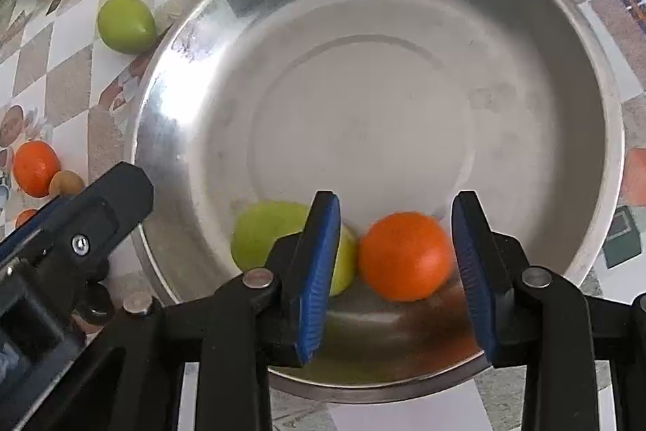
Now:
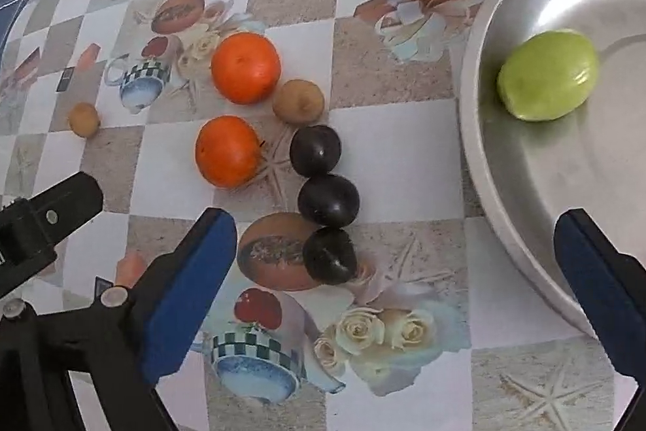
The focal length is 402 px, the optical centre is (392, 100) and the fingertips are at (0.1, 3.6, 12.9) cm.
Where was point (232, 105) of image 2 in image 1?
[32, 199]
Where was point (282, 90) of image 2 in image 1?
[53, 181]
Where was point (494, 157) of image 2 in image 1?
[157, 215]
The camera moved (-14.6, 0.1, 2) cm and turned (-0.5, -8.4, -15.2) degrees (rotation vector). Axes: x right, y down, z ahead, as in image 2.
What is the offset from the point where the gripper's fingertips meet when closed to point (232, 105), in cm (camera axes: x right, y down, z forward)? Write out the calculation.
Same point in image 1: (32, 199)
Lens distortion: too large to triangulate
Depth by eye ≈ 22.8 cm
Right of the camera ≈ -9.6 cm
Down from the camera ≈ 0.3 cm
Offset = (right, down, depth) − fingertips = (-9.6, 0.3, 22.8) − (0.1, 3.6, 12.9) = (-9.7, -3.3, 9.9) cm
Is that point where the fingertips would close? no
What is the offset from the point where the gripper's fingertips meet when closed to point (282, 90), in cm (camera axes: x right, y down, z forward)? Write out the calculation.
Same point in image 1: (53, 181)
Lens distortion: too large to triangulate
Depth by eye ≈ 20.3 cm
Right of the camera = (x − centre x) × depth / focal length = (282 − 392) × 20.3 / 402 = -5.6 cm
Down from the camera = (y − centre y) × depth / focal length = (90 − 100) × 20.3 / 402 = -0.5 cm
Offset = (right, down, depth) − fingertips = (-5.6, -0.5, 20.3) − (0.1, 3.6, 12.9) = (-5.7, -4.1, 7.4) cm
Is that point where the fingertips would close? no
